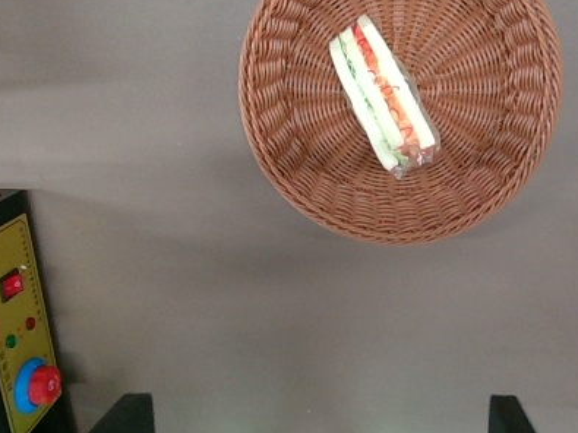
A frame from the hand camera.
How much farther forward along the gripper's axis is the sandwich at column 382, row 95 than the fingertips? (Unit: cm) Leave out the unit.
34.0
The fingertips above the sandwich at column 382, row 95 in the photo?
no
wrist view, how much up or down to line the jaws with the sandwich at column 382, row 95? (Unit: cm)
10.4 up
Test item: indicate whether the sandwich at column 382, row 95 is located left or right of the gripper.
right
